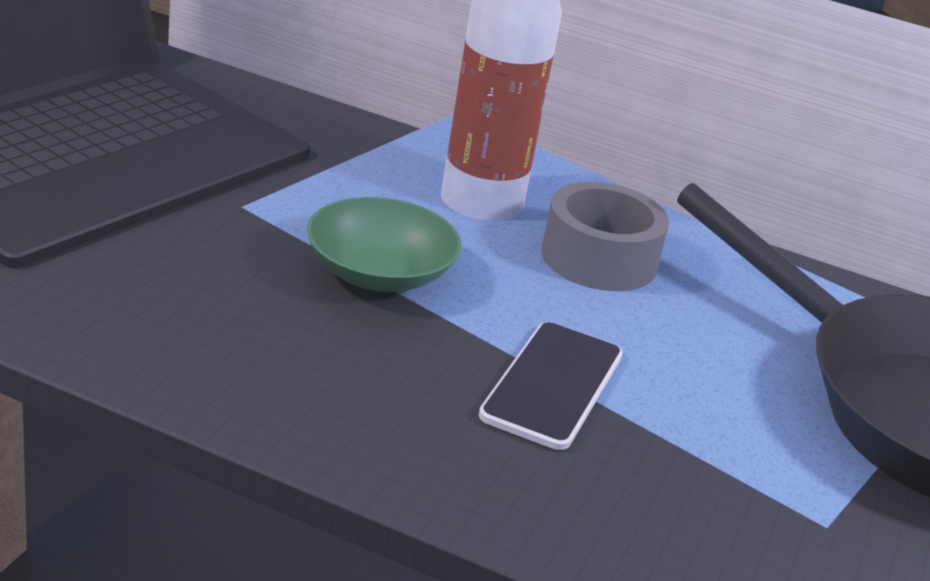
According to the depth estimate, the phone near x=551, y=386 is 101 centimetres from the camera.
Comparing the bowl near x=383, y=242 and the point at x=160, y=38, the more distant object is the point at x=160, y=38.
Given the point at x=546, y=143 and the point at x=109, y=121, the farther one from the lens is the point at x=546, y=143.
